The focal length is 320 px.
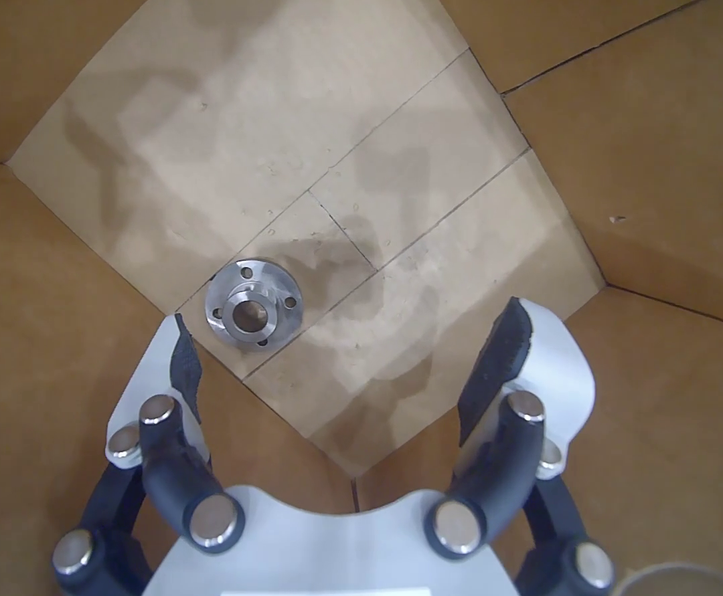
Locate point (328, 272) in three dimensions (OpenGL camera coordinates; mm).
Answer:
(-21, 15, -188)

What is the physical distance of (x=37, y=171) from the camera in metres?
0.148

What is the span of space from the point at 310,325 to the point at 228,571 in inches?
5.90

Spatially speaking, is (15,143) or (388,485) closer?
(15,143)

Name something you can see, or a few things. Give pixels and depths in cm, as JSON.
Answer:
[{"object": "round metal flange", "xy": [253, 313], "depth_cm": 18.7}, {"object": "cardboard box", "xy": [260, 130], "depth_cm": 16.1}]

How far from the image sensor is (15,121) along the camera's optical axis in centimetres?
12.9

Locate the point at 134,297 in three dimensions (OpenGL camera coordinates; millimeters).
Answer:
(-128, 0, -170)

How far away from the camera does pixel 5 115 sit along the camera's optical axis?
4.82 inches

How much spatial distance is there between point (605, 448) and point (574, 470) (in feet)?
0.058

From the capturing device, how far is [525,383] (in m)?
0.084

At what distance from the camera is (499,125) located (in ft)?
0.580

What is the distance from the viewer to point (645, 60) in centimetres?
10.7

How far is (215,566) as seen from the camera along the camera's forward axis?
0.049 meters

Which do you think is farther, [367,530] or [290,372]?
[290,372]

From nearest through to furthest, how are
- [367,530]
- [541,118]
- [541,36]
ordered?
1. [367,530]
2. [541,36]
3. [541,118]

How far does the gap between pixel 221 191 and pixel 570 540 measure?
0.190 meters

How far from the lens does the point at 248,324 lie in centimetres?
18.8

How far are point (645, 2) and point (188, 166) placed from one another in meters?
0.195
